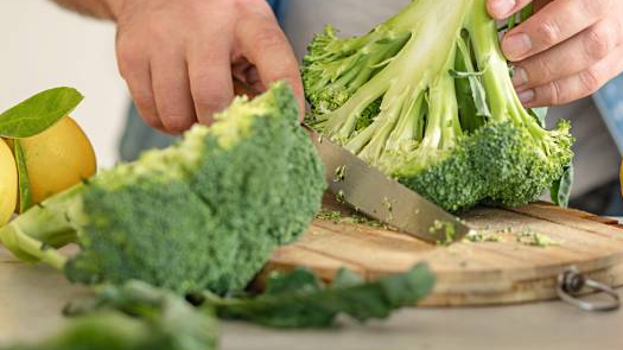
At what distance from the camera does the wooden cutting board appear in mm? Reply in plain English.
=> About 989 millimeters.
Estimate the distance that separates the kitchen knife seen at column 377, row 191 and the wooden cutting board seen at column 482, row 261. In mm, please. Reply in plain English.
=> Around 106 millimeters, point to point.
